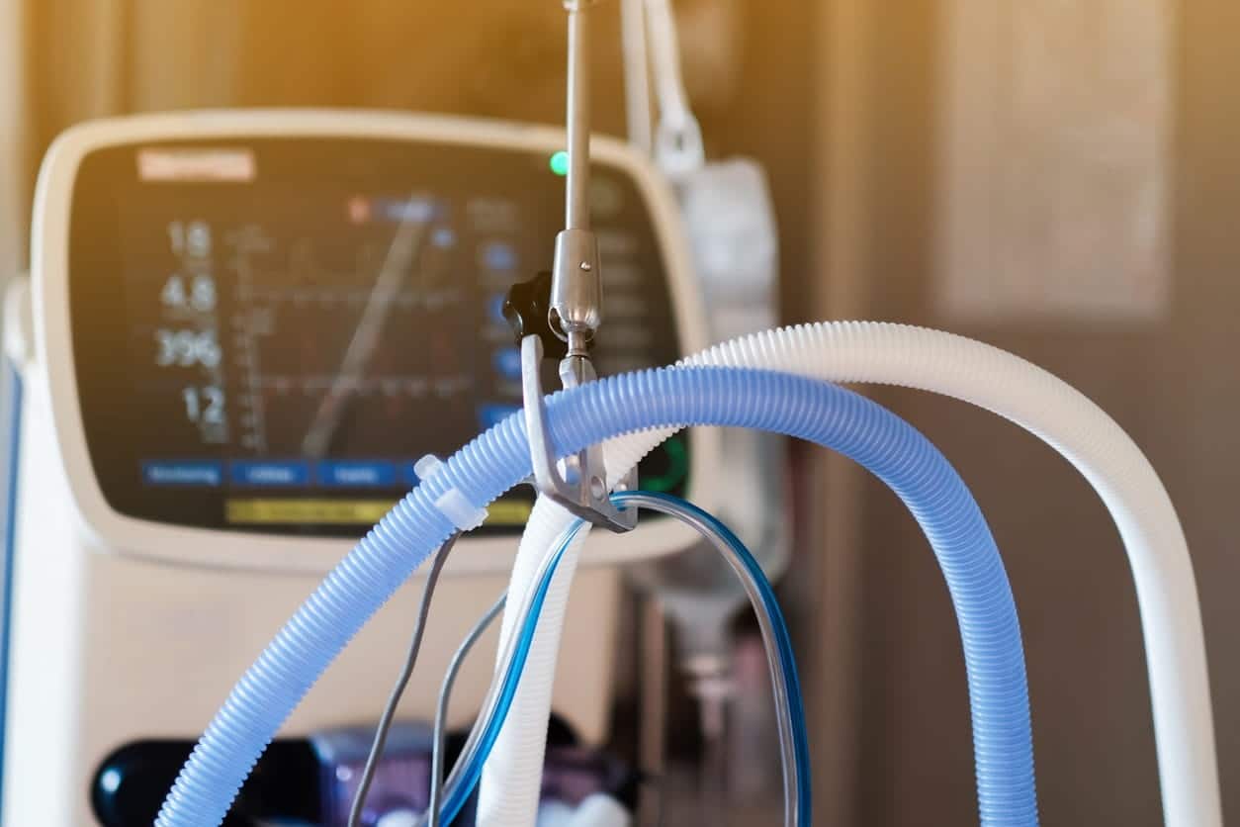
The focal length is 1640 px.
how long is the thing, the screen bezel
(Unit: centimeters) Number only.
36.9
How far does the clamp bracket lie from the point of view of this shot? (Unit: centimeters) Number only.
67.0
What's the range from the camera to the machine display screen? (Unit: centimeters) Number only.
92.1
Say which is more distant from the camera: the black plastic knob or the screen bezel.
screen bezel
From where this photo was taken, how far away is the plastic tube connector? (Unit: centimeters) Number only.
65.7
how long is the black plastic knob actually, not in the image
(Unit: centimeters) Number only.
3.7
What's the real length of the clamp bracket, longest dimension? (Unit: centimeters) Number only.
8.6
